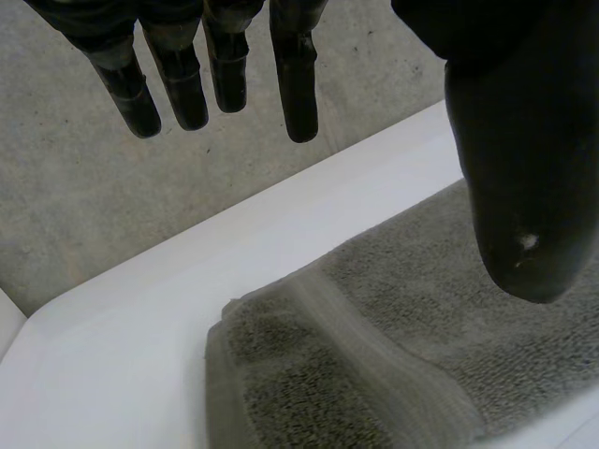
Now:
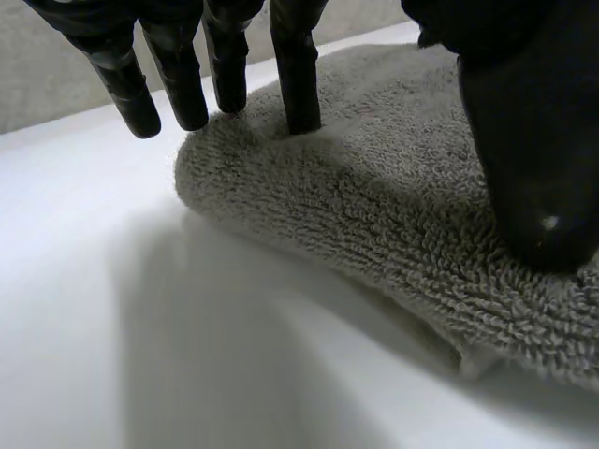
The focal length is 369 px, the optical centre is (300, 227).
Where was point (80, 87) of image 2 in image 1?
[271, 164]
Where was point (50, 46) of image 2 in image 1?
[250, 135]
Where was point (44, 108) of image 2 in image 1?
[245, 187]
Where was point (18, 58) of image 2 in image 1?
[228, 150]
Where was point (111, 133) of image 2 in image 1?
[333, 203]
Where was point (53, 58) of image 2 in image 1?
[252, 144]
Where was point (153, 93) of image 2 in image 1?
[329, 159]
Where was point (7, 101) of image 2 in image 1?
[220, 186]
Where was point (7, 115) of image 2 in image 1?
[219, 198]
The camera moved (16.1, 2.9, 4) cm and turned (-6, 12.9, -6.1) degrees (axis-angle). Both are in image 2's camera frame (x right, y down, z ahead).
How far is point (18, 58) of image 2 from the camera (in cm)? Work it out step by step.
In image 1: (228, 150)
Lens distortion: small
Corrected for the turn = (228, 150) rotated by (6, -12.9, 6.1) degrees = (145, 89)
Disparity in x = 145 - 18 = 127 px
Pixels from centre = 145 - 300 = -155 px
Depth = (focal length × move right - pixels from centre × move ahead) / disparity = (369 × 16.1 - (-155) × 4) / 127 = (5940.9 - (-620)) / 127 = 6560.9 / 127 = 51.7 cm
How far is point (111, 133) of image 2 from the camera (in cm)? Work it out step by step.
In image 1: (333, 203)
Lens distortion: small
Corrected for the turn = (333, 203) rotated by (6, -12.9, 6.1) degrees = (254, 163)
Disparity in x = 254 - 111 = 143 px
Pixels from centre = 254 - 300 = -46 px
Depth = (focal length × move right - pixels from centre × move ahead) / disparity = (369 × 16.1 - (-46) × 4) / 143 = (5940.9 - (-184)) / 143 = 6124.9 / 143 = 42.8 cm
